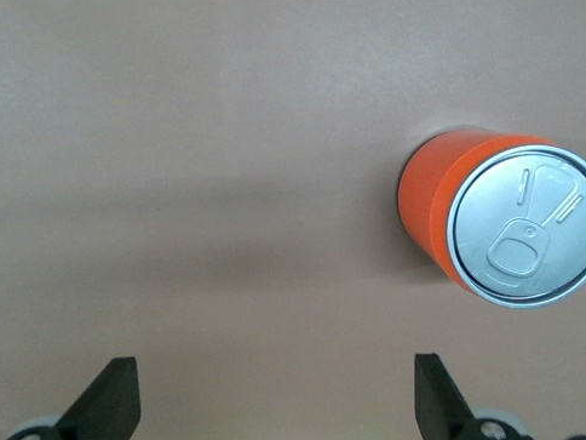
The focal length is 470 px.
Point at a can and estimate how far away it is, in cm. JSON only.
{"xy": [507, 210], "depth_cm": 45.8}
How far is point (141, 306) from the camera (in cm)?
68.5
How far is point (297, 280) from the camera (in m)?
0.679
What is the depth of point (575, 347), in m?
0.696
